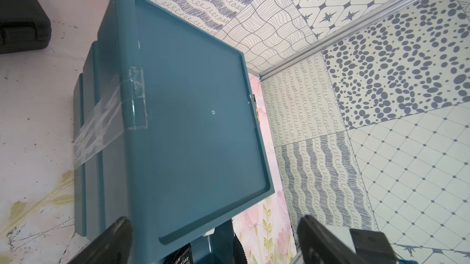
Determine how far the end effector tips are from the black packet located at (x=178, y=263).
208 mm away.
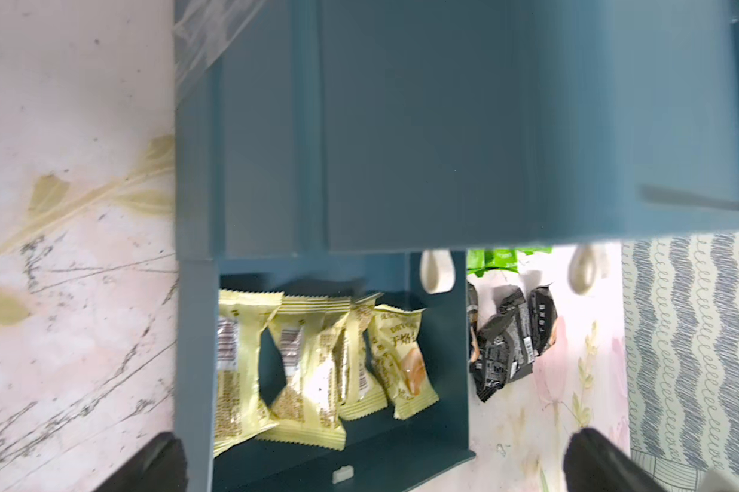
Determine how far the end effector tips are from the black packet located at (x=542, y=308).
397 mm away.
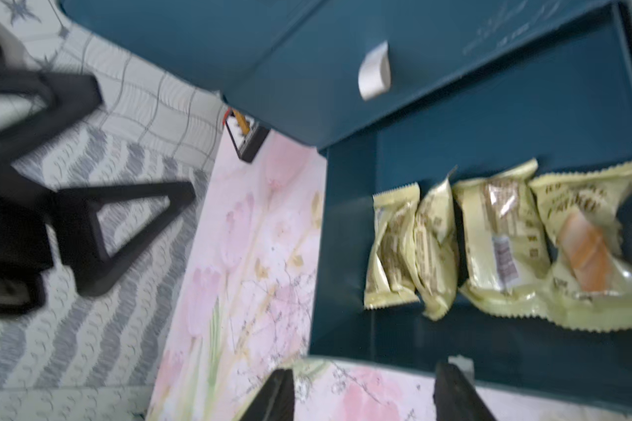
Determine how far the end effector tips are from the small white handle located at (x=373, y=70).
119 mm away.
